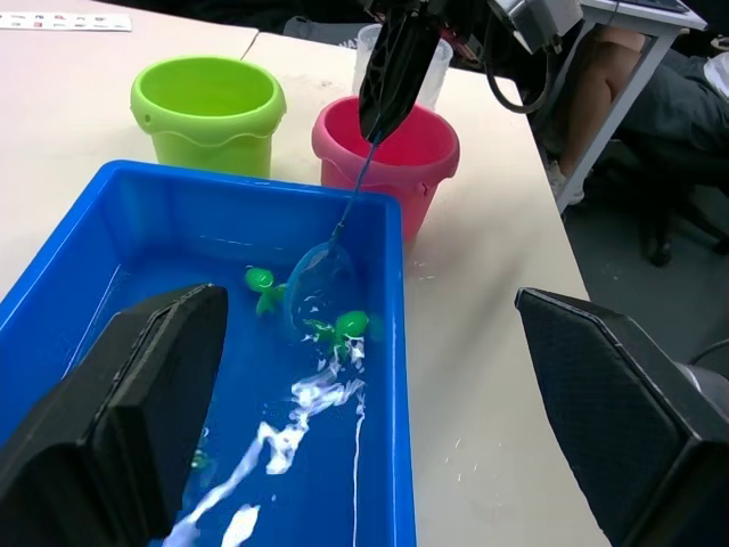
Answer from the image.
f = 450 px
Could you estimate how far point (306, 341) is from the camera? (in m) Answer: 0.278
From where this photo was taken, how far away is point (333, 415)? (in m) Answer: 0.250
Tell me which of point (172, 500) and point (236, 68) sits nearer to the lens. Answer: point (172, 500)
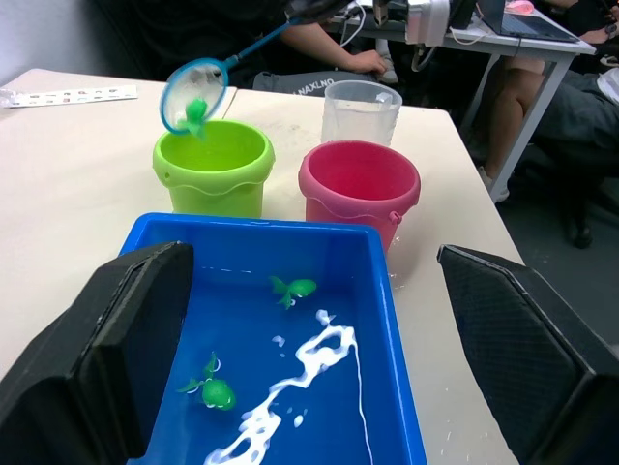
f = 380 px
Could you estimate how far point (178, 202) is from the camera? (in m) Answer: 0.335
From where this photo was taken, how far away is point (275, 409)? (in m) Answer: 0.250
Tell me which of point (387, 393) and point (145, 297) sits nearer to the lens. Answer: point (145, 297)
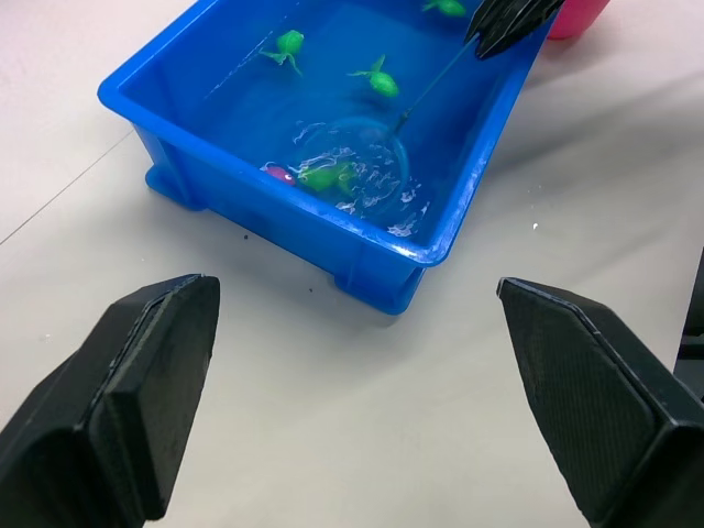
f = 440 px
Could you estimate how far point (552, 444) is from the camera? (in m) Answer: 0.076
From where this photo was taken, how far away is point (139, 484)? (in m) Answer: 0.062
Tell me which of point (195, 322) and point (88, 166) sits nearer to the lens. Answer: point (195, 322)
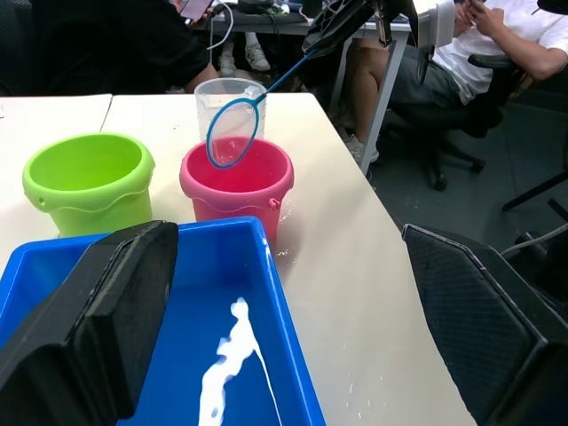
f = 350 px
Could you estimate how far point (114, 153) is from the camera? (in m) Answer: 0.359
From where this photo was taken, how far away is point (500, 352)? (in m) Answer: 0.061
